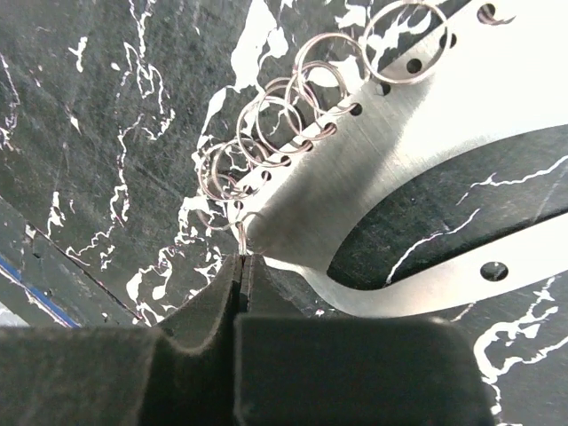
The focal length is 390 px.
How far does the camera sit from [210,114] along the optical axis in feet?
0.486

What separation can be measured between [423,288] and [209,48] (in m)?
0.117

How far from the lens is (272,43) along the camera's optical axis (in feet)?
0.415

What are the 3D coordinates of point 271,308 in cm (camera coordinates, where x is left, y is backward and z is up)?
(0.3, -8.9, -2.2)

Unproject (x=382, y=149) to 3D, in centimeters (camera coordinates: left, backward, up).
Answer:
(-3.2, -12.7, 2.1)

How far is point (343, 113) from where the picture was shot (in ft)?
0.416

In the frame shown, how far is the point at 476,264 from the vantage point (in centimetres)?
13.3

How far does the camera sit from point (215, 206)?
0.554 ft

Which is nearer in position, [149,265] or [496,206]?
[496,206]

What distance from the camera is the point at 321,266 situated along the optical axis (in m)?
0.159

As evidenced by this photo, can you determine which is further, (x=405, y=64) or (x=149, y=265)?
(x=149, y=265)

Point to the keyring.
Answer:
(443, 46)

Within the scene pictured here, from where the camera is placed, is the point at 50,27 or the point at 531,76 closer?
the point at 531,76

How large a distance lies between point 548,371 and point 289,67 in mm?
142

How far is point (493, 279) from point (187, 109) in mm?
128

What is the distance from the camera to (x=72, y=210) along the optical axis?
0.699ft

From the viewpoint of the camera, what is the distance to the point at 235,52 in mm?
133

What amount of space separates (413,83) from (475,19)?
0.84 inches
